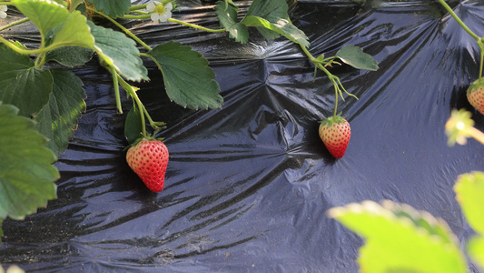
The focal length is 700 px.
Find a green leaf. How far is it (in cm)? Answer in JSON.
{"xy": [62, 110], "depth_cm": 52.9}
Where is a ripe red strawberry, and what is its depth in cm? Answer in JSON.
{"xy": [149, 162], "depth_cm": 55.2}
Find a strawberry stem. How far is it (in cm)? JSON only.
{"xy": [330, 75], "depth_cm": 64.7}
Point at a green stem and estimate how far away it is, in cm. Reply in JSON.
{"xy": [122, 28], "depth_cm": 59.6}
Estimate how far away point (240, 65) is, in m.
0.629
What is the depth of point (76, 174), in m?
0.567
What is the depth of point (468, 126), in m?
0.268
